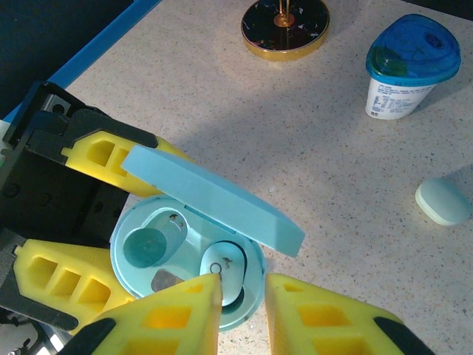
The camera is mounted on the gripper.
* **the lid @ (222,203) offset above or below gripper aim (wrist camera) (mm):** up 35
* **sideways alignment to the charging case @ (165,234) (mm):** left 28
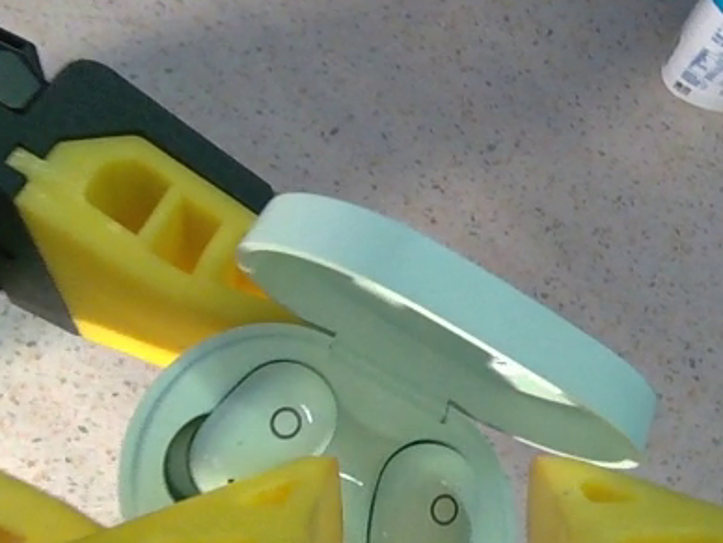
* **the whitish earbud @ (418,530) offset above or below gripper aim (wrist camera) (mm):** down 13
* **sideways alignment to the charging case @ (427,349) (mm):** left 1
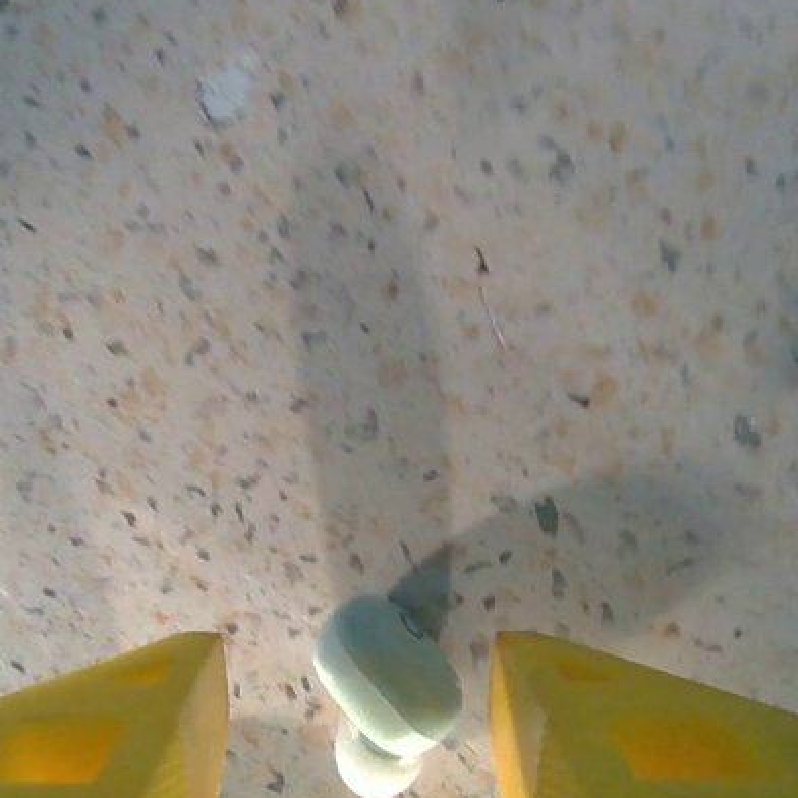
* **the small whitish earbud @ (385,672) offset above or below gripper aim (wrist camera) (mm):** down 9
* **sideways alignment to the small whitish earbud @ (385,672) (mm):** right 4
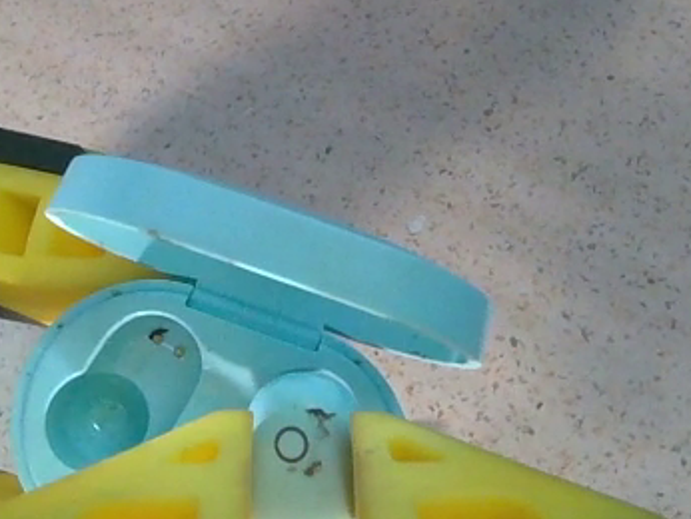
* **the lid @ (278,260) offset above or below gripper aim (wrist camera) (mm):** up 24
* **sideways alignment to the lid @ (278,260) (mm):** left 3
